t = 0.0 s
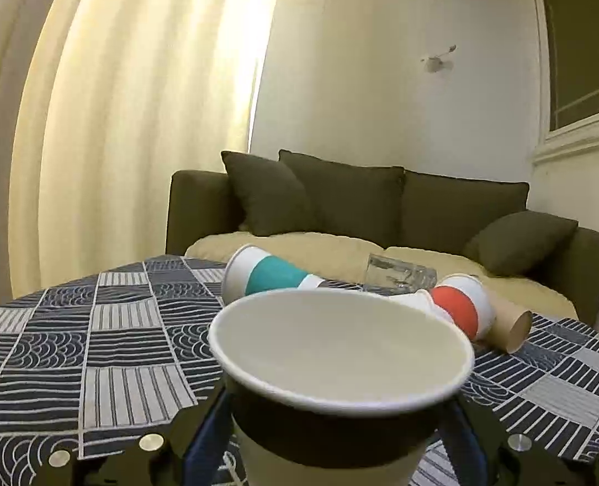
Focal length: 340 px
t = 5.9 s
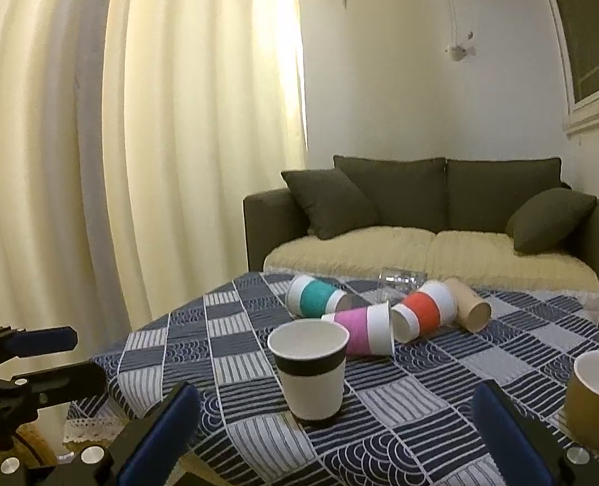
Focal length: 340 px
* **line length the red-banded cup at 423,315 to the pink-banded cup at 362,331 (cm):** 10.1
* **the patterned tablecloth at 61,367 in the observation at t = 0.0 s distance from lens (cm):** 19.4
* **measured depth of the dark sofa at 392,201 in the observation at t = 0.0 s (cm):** 135.1
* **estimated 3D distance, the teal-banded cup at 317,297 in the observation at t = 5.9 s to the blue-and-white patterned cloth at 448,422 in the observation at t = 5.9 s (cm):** 29.9
